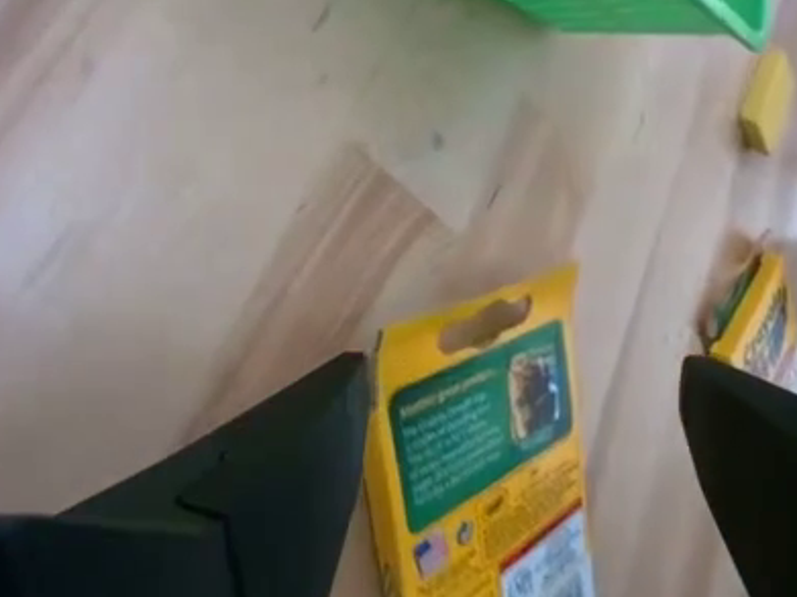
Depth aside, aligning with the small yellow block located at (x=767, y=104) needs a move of 13.1 centimetres to the right and 2.1 centimetres up.
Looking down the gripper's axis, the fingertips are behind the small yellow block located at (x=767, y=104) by 22.0 centimetres.
